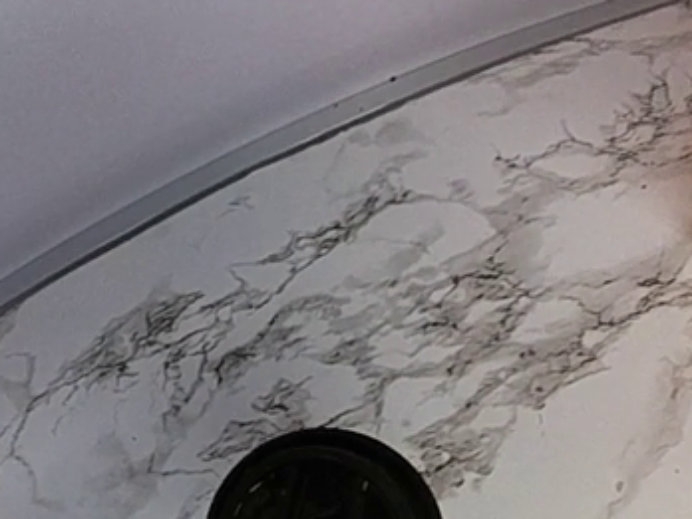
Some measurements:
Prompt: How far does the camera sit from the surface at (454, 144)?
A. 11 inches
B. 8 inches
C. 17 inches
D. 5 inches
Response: C. 17 inches

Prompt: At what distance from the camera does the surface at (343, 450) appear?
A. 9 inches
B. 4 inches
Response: A. 9 inches

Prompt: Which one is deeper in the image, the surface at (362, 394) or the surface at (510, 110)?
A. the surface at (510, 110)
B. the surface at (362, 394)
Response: A. the surface at (510, 110)

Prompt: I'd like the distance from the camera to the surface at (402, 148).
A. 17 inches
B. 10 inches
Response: A. 17 inches

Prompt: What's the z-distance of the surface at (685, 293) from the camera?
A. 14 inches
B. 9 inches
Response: A. 14 inches

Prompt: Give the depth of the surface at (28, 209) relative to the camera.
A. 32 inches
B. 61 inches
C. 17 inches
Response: C. 17 inches

